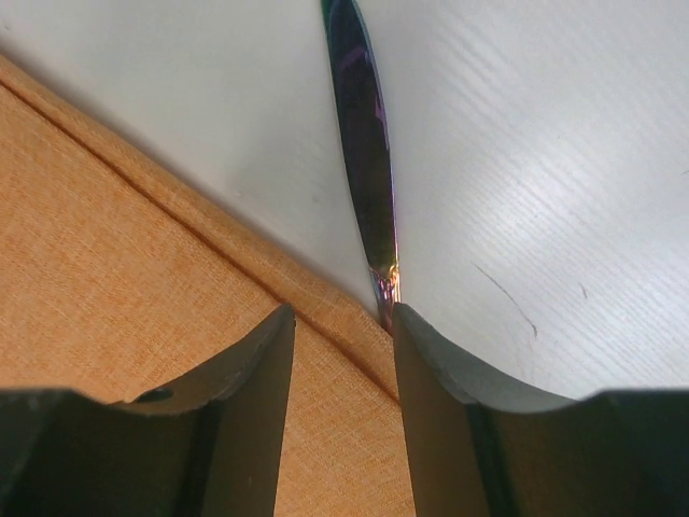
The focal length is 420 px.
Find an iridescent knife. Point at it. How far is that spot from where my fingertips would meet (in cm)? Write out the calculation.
Where the fingertips would meet: at (344, 321), depth: about 14.9 cm
Iridescent knife: at (352, 67), depth: about 16.9 cm
Forward = object depth - fingertip depth = 16.9 - 14.9 = 2.0 cm
Right of the fingertips: about 0.3 cm
Down from the fingertips: about -10.1 cm
Total distance = sqrt(forward^2 + right^2 + down^2) = sqrt(2.0^2 + 0.3^2 + (-10.1)^2) = 10.3 cm
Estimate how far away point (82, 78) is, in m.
0.187
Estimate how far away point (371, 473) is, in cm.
25.5
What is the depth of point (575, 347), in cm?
21.4
